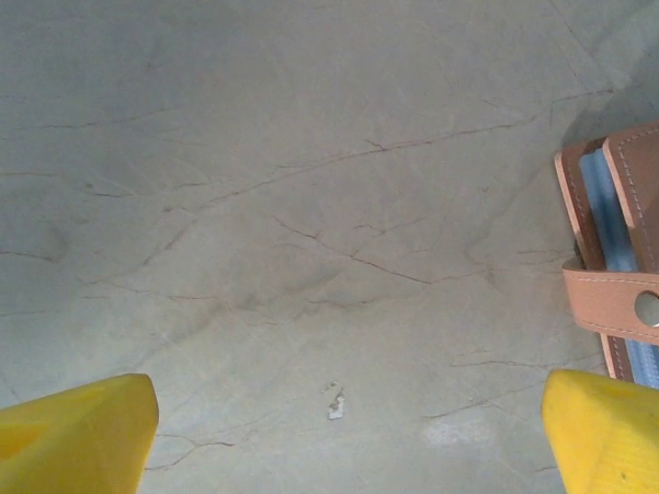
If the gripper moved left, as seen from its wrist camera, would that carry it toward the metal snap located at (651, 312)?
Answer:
no
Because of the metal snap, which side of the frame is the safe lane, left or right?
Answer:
left
